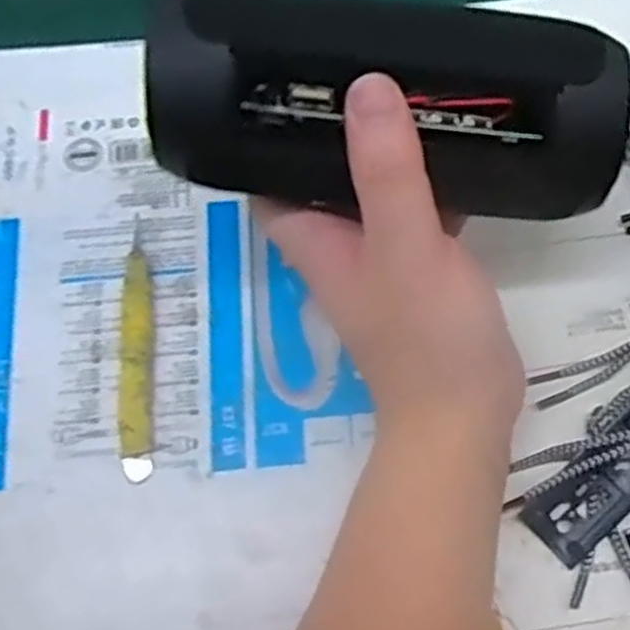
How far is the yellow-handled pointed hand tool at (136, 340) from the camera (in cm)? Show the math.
Opposite edges: (139, 231), (134, 483)
Real span parallel to the image plane ≈ 10.5 cm
Apparent span = √((139 − 134)² + (483 − 231)²) = 252 px
Focal length ≈ 780 px
Depth = focal length × real span / apparent span = 780 × 10.5 / 252 = 32.5 cm
